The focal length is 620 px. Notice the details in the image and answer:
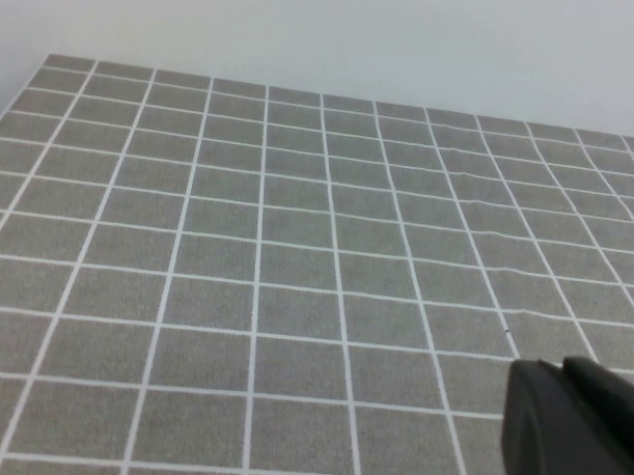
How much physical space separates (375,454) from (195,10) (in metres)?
0.362

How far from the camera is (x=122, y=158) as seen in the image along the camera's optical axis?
410 mm

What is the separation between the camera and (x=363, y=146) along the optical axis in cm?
48.2

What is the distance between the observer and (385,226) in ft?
1.341

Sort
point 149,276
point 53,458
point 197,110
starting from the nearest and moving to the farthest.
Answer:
point 53,458 < point 149,276 < point 197,110

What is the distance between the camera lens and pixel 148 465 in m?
0.254

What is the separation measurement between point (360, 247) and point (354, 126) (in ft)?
0.499

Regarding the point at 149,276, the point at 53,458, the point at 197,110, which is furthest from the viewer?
the point at 197,110

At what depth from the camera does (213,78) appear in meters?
0.521

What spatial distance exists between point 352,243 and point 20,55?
0.316 metres

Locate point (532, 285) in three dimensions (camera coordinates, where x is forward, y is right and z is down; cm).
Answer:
(39.2, 13.4, 3.0)

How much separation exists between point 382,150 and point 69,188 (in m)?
0.228

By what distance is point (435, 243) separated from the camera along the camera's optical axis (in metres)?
0.406

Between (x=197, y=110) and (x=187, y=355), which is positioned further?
(x=197, y=110)

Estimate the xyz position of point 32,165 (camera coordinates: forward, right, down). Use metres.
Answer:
(0.387, -0.175, -0.044)

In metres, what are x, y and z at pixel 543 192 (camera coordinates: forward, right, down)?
(0.481, 0.172, -0.034)

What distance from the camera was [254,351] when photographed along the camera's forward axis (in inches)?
12.15

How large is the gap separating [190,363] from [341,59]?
31.6 cm

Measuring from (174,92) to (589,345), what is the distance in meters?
0.343

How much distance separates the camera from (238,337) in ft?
1.027

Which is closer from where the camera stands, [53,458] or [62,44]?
[53,458]

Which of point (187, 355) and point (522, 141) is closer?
point (187, 355)

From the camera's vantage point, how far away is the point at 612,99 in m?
0.564
